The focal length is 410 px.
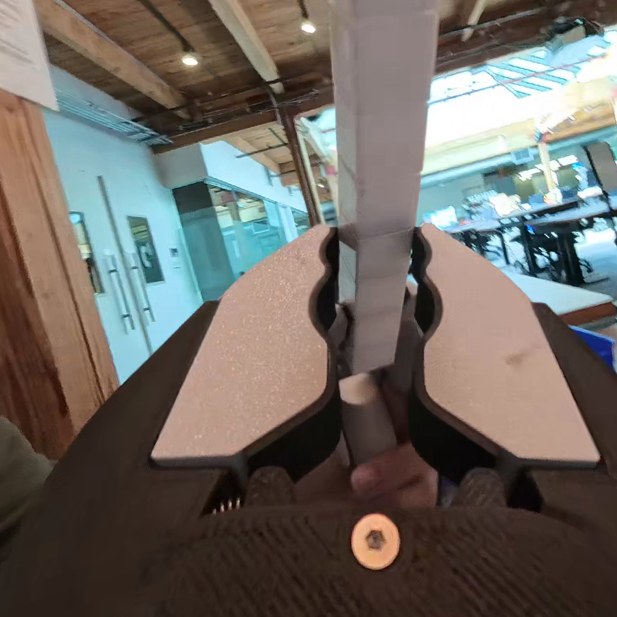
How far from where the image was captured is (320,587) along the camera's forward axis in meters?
0.051

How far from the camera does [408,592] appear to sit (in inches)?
1.93

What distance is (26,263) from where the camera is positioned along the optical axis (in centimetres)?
88.3

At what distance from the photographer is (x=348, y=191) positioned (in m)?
0.114

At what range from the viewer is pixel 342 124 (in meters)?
0.100

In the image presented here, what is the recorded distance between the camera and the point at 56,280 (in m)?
0.943

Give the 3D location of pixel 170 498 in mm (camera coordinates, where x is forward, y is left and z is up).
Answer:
(66, 18, -25)

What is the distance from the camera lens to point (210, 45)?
4.254 metres

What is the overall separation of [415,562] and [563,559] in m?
0.017

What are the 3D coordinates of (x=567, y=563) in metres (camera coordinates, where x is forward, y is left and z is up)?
(0.048, -0.031, -0.029)

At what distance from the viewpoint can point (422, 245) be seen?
11.3 centimetres

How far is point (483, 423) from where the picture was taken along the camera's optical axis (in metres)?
0.067

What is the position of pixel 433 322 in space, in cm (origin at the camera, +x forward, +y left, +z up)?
(8.9, -2.9, -0.2)
